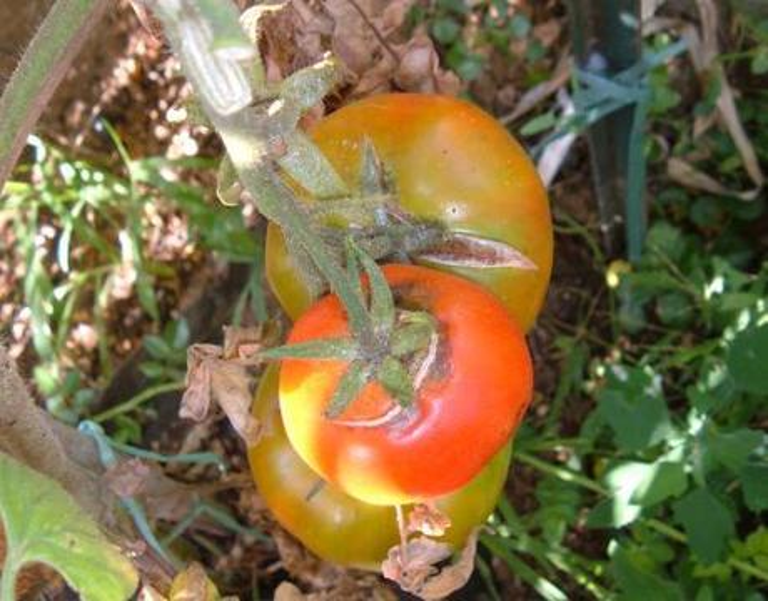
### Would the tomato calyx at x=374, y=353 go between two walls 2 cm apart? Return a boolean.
false

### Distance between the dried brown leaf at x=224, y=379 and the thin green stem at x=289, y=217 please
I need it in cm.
I'd say 12.5 cm.

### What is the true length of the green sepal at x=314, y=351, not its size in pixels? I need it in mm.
I'd say 25 mm.

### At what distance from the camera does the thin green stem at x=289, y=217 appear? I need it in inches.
Close to 20.0 in.

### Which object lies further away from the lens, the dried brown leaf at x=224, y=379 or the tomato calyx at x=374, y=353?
The dried brown leaf lies farther out.

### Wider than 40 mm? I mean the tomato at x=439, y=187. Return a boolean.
true

